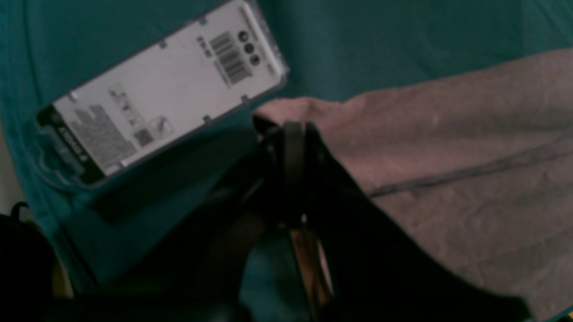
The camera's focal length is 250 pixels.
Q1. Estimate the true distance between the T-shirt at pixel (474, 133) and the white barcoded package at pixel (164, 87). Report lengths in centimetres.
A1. Somewhere around 17.4 cm.

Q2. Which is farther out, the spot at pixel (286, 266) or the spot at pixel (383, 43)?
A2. It would be the spot at pixel (286, 266).

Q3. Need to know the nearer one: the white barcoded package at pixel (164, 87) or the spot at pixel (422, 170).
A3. The white barcoded package at pixel (164, 87) sits closer.

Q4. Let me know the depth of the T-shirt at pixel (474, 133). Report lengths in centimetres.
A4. Maybe 14.4 cm.

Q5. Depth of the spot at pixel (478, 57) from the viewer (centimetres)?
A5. Its depth is about 13.8 cm.

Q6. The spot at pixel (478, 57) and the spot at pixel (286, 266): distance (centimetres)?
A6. roughly 17.2 cm

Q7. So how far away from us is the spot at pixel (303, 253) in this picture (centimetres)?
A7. About 16.0 cm.

